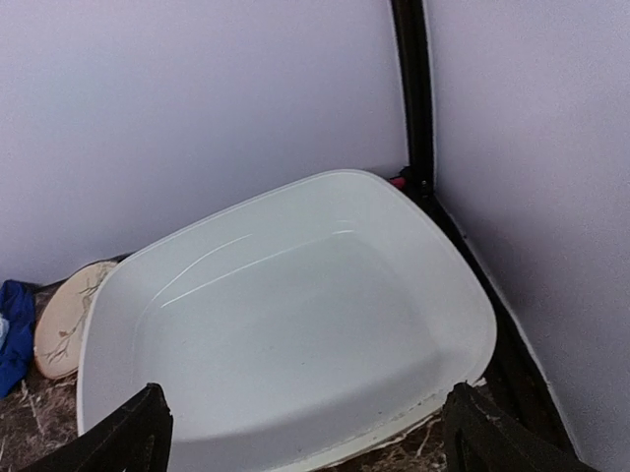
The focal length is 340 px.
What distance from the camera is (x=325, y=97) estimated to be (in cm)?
40.5

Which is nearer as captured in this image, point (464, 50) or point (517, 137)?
point (517, 137)

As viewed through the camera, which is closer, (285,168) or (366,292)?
(366,292)

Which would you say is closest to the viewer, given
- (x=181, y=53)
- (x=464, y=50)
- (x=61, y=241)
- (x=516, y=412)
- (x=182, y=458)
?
(x=516, y=412)

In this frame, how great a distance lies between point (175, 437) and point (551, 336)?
14.95 inches

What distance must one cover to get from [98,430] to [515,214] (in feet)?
1.15

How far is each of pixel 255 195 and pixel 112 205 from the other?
0.729ft

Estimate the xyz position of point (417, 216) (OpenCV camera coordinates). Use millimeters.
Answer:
(102, -18, 296)

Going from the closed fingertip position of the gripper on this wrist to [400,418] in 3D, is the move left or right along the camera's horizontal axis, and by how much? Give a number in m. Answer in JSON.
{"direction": "right", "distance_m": 0.057}

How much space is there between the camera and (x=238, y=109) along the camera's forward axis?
1.304ft

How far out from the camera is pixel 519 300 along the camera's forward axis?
1.020 ft

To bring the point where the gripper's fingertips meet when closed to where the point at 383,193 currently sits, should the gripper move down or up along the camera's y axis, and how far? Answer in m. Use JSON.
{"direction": "up", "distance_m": 0.097}

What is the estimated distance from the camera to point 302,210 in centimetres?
38.6

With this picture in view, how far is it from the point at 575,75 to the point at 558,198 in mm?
100

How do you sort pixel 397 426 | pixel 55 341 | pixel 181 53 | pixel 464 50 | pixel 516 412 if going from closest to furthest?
pixel 397 426 → pixel 516 412 → pixel 464 50 → pixel 181 53 → pixel 55 341

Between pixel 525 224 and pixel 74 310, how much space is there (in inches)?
23.43

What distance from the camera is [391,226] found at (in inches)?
13.48

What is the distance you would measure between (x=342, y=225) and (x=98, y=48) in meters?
0.37

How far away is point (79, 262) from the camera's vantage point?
1.676 feet

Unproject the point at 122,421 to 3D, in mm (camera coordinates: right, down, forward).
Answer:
(-47, 47, 68)

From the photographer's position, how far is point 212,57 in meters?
0.35

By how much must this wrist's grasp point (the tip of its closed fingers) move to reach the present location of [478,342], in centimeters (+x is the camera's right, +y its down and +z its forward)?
(12.2, 2.3, 11.6)

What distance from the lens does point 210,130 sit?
409 millimetres

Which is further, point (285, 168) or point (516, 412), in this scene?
point (285, 168)

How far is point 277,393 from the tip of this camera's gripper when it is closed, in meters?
0.22

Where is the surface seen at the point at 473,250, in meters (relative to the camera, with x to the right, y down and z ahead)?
(0.219, 0.018, 0.403)

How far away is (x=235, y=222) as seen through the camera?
14.80 inches
